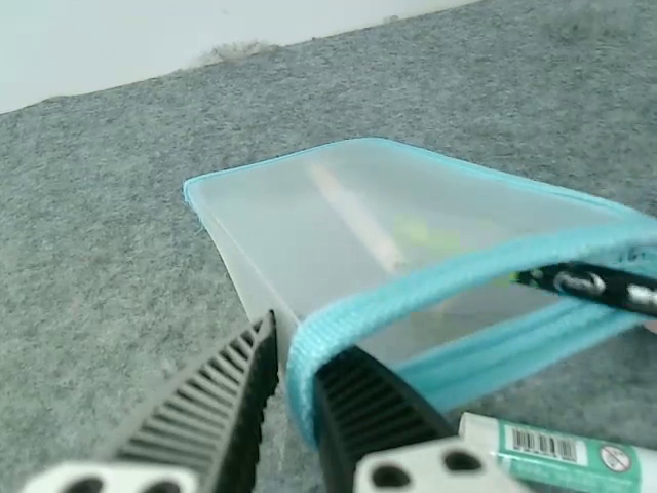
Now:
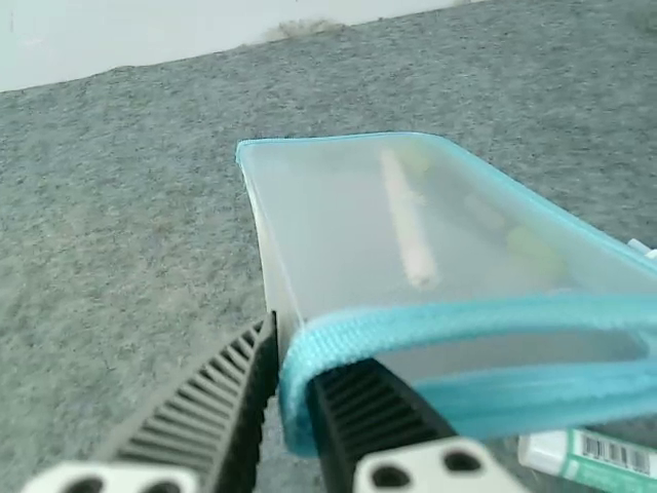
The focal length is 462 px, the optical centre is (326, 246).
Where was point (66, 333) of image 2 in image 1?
[1, 375]
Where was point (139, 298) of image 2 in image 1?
[76, 333]
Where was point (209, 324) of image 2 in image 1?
[151, 353]
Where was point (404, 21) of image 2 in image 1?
[337, 39]
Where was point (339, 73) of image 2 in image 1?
[274, 93]
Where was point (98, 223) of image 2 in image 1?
[31, 259]
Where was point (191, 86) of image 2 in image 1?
[127, 113]
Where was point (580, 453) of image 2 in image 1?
[511, 447]
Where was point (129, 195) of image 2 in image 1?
[64, 228]
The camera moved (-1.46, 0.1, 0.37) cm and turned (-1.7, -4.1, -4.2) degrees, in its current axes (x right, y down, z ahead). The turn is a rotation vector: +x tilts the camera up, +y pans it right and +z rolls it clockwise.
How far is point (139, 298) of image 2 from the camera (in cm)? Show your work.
Same point in image 1: (76, 333)
Lens distortion: small
With the camera's turn undone = (76, 333) rotated by (1.7, 4.1, 4.2) degrees = (113, 299)
Parallax in x = 113 - 139 = -26 px
Pixels from centre = 113 - 326 = -213 px
Depth = (focal length * move right - pixels from centre * move ahead) / parallax = (462 * (-1.46) - (-213) * 0.37) / (-26) = (-674.52 - (-78.81)) / (-26) = -595.71 / (-26) = 22.9 cm
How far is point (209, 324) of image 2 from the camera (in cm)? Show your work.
Same point in image 1: (151, 353)
Lens distortion: small
With the camera's turn undone = (151, 353) rotated by (1.7, 4.1, 4.2) degrees = (182, 325)
Parallax in x = 182 - 209 = -27 px
Pixels from centre = 182 - 326 = -144 px
Depth = (focal length * move right - pixels from centre * move ahead) / parallax = (462 * (-1.46) - (-144) * 0.37) / (-27) = (-674.52 - (-53.28)) / (-27) = -621.24 / (-27) = 23.0 cm
